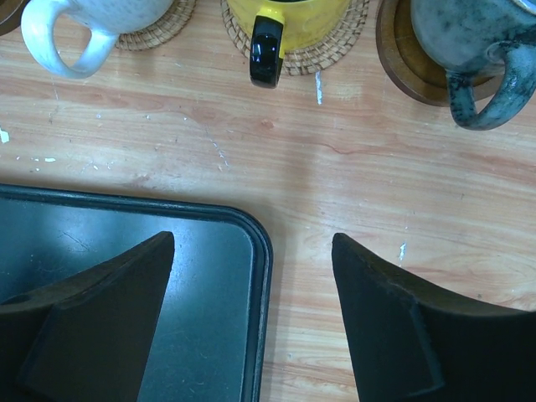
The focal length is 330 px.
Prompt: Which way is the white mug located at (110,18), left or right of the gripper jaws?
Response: Left

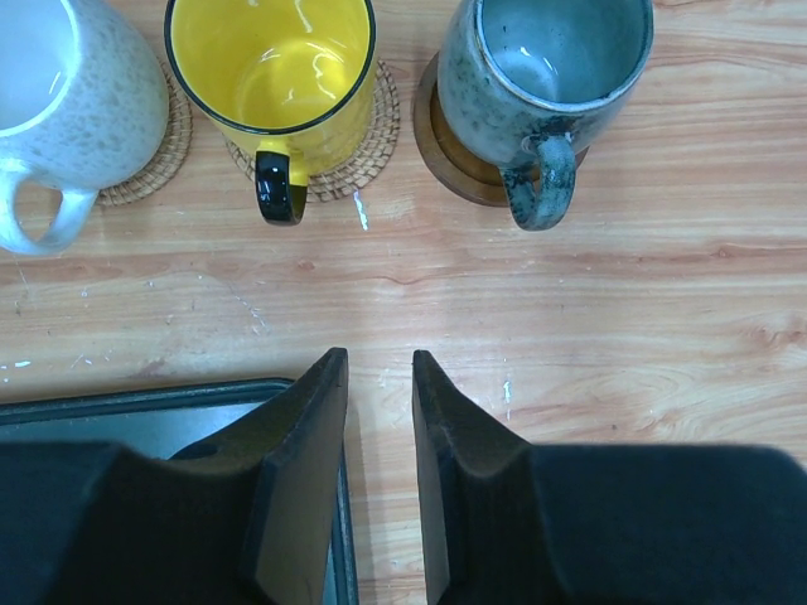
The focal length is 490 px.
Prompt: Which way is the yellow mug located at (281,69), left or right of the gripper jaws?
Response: Left

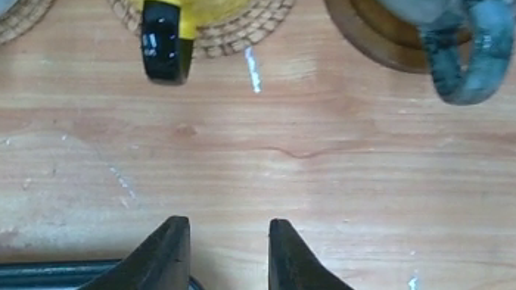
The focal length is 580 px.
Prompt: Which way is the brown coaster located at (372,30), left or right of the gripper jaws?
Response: Right

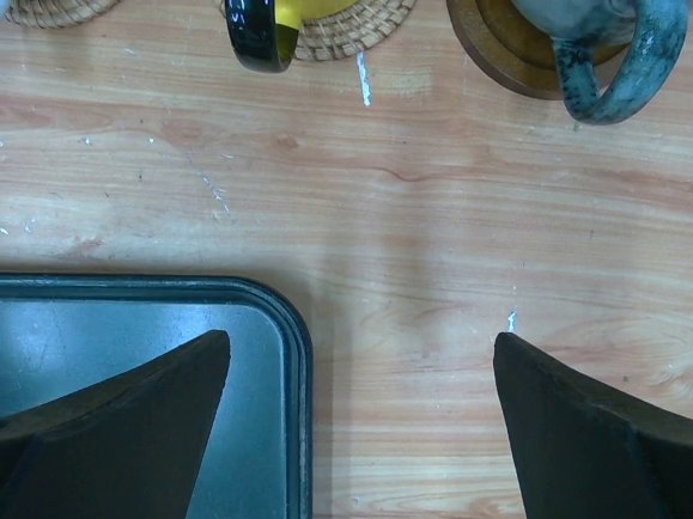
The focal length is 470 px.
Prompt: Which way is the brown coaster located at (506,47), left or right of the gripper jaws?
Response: Right

